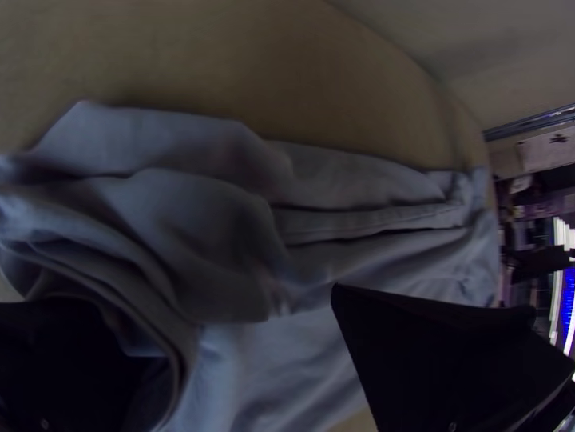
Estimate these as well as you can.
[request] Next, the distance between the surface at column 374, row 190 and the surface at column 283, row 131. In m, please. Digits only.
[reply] 0.077
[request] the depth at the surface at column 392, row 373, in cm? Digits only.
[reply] 6.6
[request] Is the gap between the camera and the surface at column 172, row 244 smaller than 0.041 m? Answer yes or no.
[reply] No.
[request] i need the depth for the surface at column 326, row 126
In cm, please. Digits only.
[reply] 20.4
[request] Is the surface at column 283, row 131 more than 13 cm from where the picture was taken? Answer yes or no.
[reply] Yes.
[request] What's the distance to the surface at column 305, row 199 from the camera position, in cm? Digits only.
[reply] 15.5
